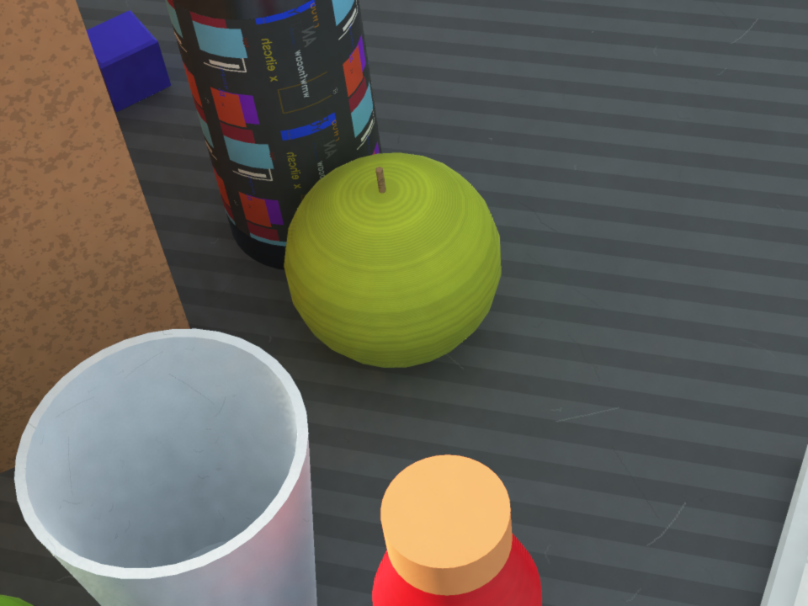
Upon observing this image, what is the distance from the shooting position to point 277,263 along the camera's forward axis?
54.0 centimetres

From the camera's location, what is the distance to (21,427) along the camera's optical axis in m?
0.480

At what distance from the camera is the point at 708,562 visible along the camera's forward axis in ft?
1.457

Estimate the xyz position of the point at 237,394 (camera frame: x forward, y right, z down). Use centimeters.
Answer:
(40.6, -5.0, 2.7)

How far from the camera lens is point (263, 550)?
0.361 meters

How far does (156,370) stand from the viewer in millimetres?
403

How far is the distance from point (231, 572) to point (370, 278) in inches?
5.13

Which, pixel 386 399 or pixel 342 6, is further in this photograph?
pixel 386 399

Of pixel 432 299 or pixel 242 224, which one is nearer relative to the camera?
pixel 432 299

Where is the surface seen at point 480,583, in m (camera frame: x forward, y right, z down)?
(0.313, 0.018, 0.065)

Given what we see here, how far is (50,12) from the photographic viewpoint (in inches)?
14.51

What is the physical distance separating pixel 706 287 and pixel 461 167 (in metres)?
0.117

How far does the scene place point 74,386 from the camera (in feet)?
1.279

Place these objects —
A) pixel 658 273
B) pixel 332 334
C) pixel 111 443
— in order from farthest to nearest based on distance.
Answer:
pixel 658 273
pixel 332 334
pixel 111 443

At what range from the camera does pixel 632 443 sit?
0.475 m

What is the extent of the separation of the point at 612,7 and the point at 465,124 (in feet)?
0.327

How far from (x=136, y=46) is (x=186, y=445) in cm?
23.5
